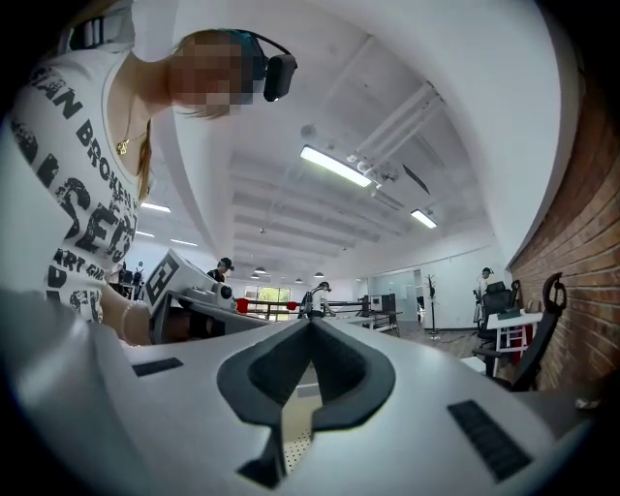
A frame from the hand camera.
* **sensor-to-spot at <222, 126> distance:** 144 cm
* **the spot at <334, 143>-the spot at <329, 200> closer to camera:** The spot at <334, 143>
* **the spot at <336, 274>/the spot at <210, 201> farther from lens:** The spot at <336, 274>
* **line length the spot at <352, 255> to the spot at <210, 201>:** 575 cm
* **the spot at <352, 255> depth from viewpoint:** 650 cm
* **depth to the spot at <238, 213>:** 443 cm
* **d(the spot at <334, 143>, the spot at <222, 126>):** 162 cm
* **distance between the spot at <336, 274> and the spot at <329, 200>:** 338 cm
